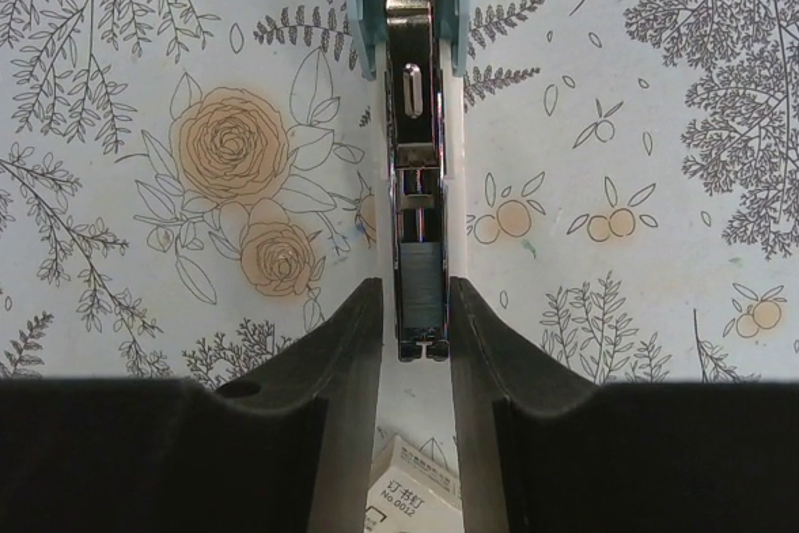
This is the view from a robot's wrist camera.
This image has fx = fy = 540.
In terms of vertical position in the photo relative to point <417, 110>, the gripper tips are further down.
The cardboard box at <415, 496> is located 7.7 centimeters from the end effector's fingertips.
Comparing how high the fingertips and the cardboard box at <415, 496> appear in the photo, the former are higher.
